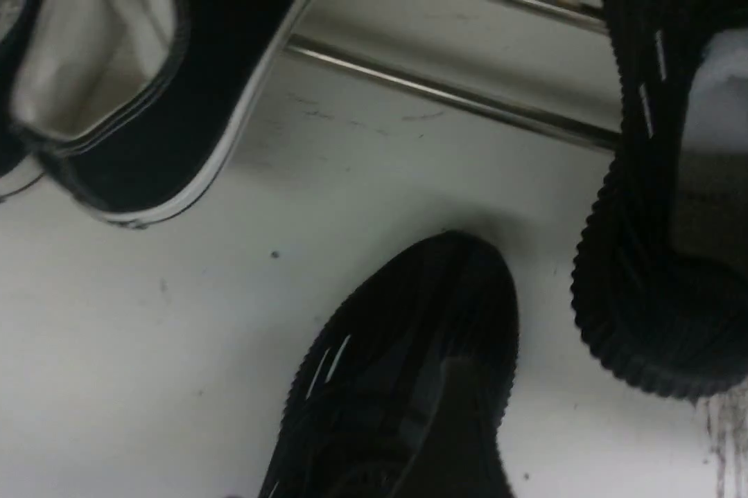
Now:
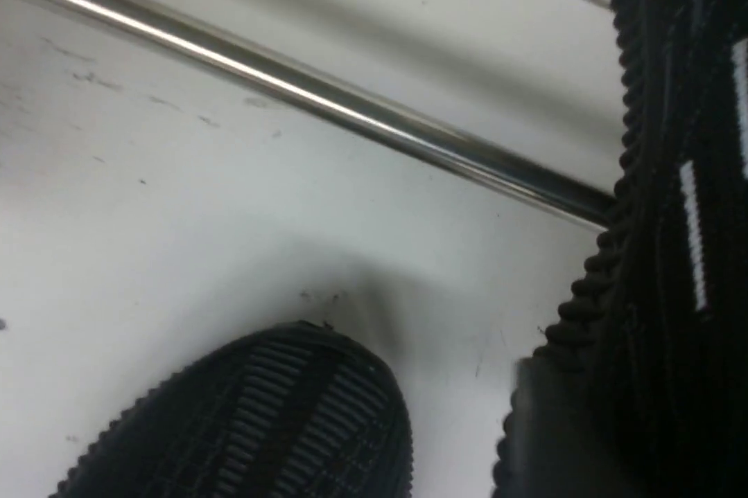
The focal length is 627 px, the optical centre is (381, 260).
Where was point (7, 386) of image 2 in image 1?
[282, 287]
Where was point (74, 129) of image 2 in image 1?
[309, 143]
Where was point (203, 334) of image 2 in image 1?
[387, 255]
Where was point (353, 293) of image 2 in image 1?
[475, 229]
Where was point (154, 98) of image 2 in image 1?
[351, 122]
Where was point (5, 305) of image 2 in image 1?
[278, 242]
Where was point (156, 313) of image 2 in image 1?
[360, 244]
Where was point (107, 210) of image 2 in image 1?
[329, 187]
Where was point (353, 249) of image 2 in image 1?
[473, 202]
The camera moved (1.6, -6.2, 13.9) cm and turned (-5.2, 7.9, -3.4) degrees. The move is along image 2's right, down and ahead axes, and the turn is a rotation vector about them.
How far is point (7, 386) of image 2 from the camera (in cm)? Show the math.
Match in image 1: (282, 287)
Lens distortion: small
Without the rotation = (282, 287) rotated by (5.2, -7.9, 3.4) degrees = (191, 221)
Shift in x = 191 - 7 = 184 px
Pixels from centre = 191 - 381 = -190 px
Depth = (focal length * move right - pixels from centre * move ahead) / shift = (627 * 1.6 - (-190) * 13.9) / 184 = (1003.2 - (-2641)) / 184 = 3644.2 / 184 = 19.8 cm
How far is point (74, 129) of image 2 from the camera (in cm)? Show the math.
Match in image 1: (309, 143)
Lens distortion: small
Without the rotation = (309, 143) rotated by (5.2, -7.9, 3.4) degrees = (226, 72)
Shift in x = 226 - 74 = 152 px
Pixels from centre = 226 - 381 = -155 px
Depth = (focal length * move right - pixels from centre * move ahead) / shift = (627 * 1.6 - (-155) * 13.9) / 152 = (1003.2 - (-2154.5)) / 152 = 3157.7 / 152 = 20.8 cm
